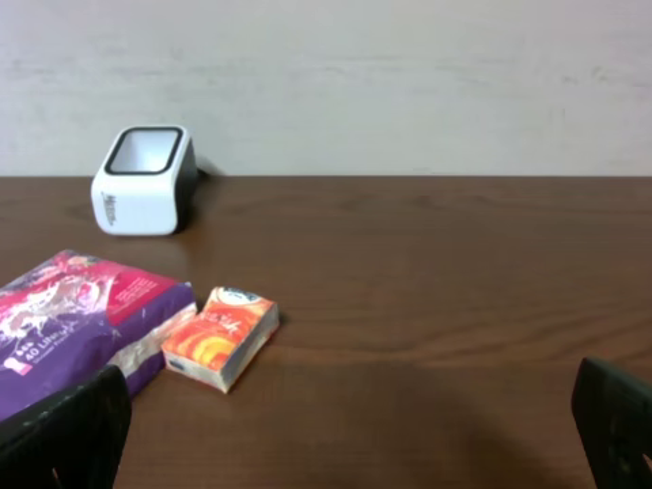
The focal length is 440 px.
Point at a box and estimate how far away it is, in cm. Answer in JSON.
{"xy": [213, 345], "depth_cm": 29.3}
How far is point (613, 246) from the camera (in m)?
0.443
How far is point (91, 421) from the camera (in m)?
0.081
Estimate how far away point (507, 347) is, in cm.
32.6
